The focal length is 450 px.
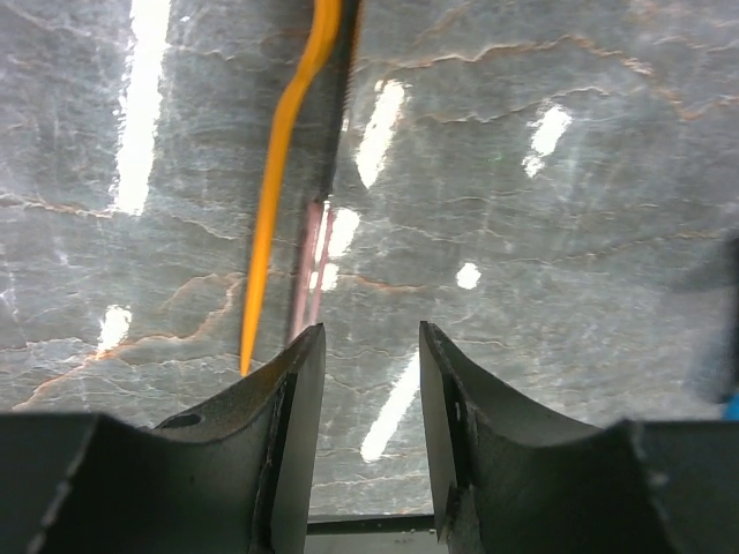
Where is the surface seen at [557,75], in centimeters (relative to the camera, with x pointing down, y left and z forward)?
(-7.4, -6.5, 16.2)

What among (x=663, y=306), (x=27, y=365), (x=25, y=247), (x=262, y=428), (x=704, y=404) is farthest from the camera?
(x=704, y=404)

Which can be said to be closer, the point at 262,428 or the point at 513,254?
the point at 262,428

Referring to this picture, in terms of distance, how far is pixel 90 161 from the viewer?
0.471 ft

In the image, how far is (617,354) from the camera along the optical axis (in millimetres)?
267

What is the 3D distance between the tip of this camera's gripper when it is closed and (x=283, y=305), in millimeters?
58

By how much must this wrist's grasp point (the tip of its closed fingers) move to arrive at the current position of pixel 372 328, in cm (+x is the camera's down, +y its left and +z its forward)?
(0.4, 0.0, 6.2)

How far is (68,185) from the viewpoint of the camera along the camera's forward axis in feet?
0.48

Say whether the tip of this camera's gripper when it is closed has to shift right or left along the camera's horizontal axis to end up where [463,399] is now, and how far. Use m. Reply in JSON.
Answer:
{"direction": "right", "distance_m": 0.019}

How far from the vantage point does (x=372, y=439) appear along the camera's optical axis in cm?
26.0

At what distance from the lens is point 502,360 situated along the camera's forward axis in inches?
9.69

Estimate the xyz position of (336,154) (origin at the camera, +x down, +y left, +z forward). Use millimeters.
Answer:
(-44, 14, 160)

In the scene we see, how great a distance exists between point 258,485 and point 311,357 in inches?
2.06

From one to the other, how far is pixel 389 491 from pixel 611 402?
15.7cm

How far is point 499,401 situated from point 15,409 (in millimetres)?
209

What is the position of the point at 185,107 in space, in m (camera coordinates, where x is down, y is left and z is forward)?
(-0.054, 0.060, 0.141)

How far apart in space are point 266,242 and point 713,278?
241 mm

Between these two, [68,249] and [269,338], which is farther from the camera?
[269,338]

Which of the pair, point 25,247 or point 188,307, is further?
point 188,307

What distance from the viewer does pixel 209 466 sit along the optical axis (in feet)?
0.16

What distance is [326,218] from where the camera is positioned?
0.17 metres

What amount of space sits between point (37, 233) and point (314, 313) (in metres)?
0.10

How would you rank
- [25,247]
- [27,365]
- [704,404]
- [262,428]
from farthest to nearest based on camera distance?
1. [704,404]
2. [27,365]
3. [25,247]
4. [262,428]

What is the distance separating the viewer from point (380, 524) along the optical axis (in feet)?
1.06

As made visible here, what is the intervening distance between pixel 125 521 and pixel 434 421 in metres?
0.08

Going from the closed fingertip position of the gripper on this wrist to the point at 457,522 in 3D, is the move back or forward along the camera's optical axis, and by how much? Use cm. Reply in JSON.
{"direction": "back", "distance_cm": 6.7}

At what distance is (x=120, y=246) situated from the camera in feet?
0.53
